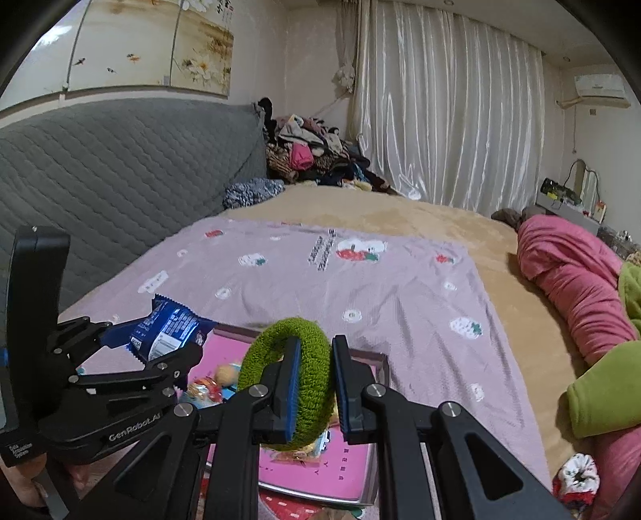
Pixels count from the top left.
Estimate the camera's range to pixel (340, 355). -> approx. 100 millimetres
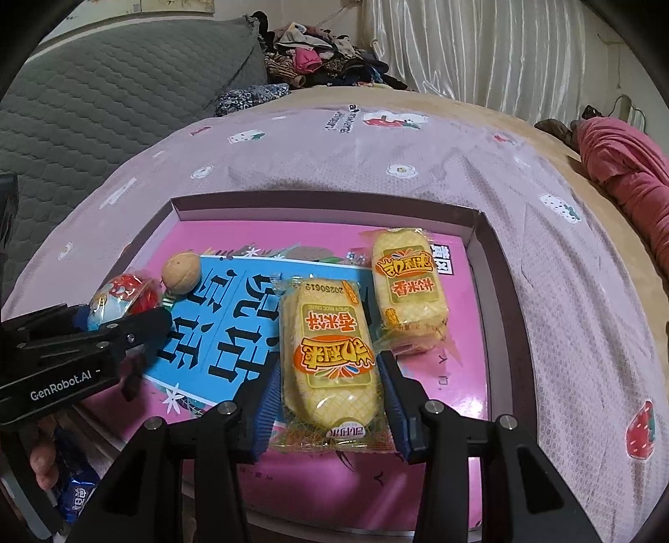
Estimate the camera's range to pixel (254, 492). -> approx. 94 millimetres
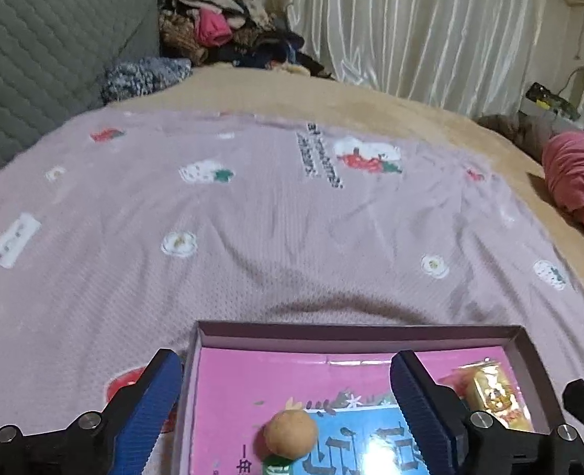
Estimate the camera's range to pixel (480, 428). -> approx. 64 millimetres
